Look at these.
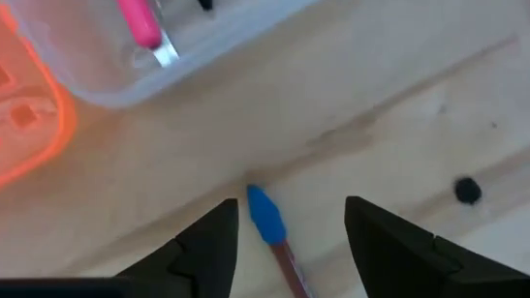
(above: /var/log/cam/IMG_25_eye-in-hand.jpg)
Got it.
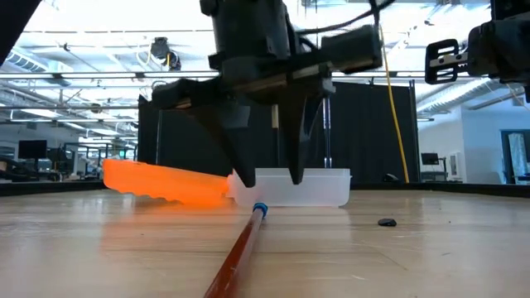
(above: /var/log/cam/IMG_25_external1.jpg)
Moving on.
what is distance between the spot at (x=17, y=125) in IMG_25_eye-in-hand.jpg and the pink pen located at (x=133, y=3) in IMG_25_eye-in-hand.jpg Roughly 61 millimeters
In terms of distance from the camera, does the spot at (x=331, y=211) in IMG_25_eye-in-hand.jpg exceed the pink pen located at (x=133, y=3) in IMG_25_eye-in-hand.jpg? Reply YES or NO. YES
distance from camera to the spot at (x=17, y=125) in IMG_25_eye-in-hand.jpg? Roughly 109 millimeters
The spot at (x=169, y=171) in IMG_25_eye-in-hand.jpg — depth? Roughly 116 millimeters
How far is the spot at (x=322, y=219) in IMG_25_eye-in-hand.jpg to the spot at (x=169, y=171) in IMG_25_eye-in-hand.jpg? Roughly 60 millimeters
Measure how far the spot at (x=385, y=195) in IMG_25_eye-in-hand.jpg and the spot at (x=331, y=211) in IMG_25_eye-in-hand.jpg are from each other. Roughly 21 millimeters
